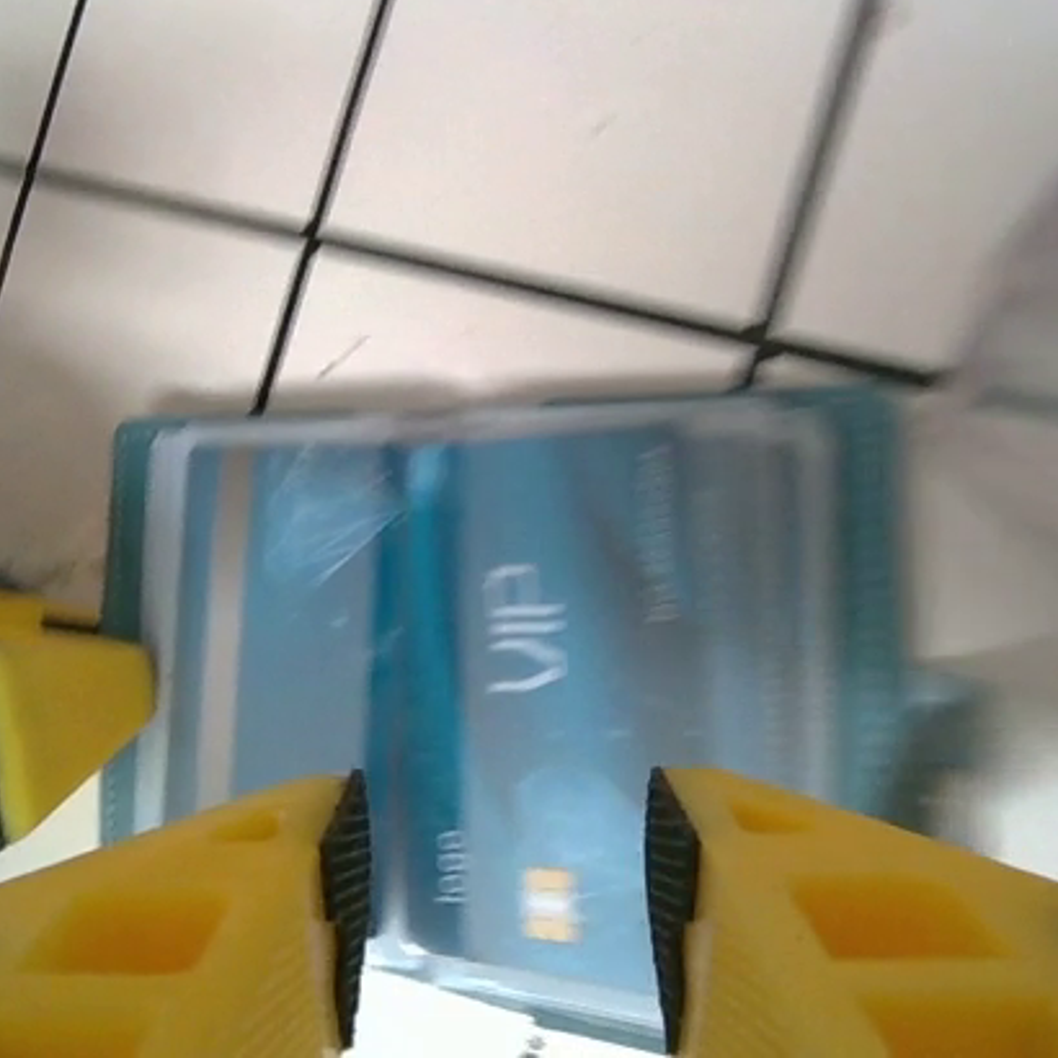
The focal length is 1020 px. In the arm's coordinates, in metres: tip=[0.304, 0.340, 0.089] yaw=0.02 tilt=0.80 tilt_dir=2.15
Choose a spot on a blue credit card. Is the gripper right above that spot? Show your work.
Blue credit card: pixel (641, 646)
Going straight down, the gripper lands at: (722, 753)
Error right in the image ≈ -0.012 m
Error up in the image ≈ 0.016 m
Image right, in the arm's axes = (cos(yaw), sin(yaw)) = (cos(0.02), sin(0.02)) = (1.000, 0.020)
Image up, in the arm's axes = (-sin(yaw), cos(yaw)) = (-0.020, 1.000)
Move = error right × image right + error up × image up = -0.012 × (1.000, 0.020) + 0.016 × (-0.020, 1.000) = (-0.012, 0.016) m
Goal = tip + move = (0.304, 0.340) + (-0.012, 0.016) = (0.292, 0.356) m
Distance to move = √((-0.012)² + 0.016²) = 0.02000 m
Lined up (within 0.02 m)? 0.02000 ≥ 0.02, so no
